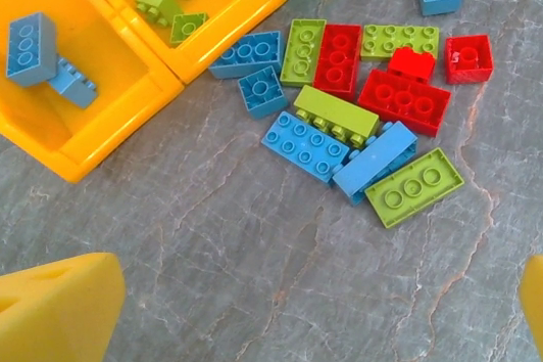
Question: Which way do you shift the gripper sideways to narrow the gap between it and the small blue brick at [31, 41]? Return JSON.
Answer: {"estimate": "left"}

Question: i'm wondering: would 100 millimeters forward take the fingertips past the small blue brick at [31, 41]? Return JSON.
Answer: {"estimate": false}

